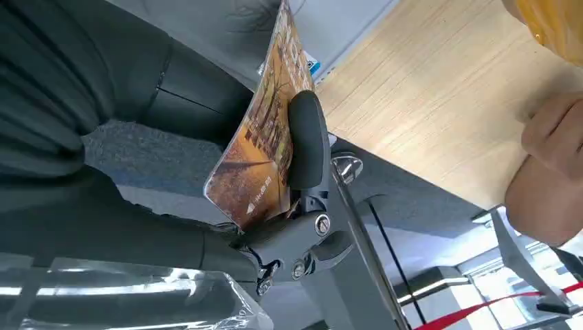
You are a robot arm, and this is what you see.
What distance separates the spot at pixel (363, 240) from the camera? 1.40 metres.
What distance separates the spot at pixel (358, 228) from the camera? 1.45 metres.
